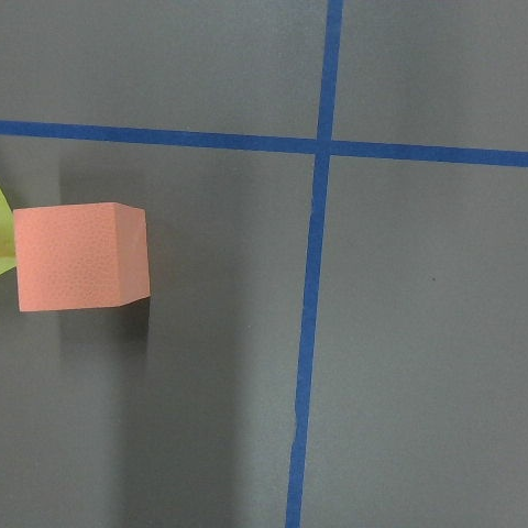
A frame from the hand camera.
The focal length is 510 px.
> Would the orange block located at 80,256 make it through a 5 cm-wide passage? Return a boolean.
false
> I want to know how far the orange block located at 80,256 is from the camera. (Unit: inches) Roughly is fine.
12 in
